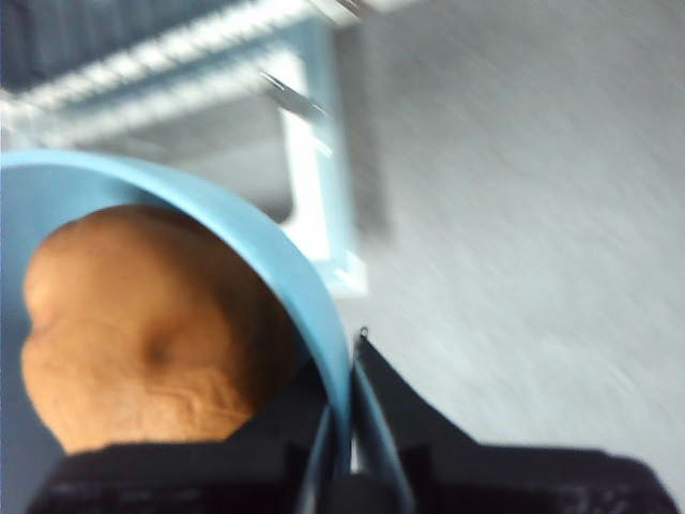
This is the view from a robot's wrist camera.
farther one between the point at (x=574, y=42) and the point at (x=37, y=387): the point at (x=574, y=42)
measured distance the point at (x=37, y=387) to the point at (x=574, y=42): 295 mm
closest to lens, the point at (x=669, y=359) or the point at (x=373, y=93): the point at (x=669, y=359)
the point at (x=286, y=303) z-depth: 88 mm
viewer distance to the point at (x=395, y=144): 317 mm
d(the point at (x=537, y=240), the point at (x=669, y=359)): 93 mm
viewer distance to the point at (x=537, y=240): 286 mm
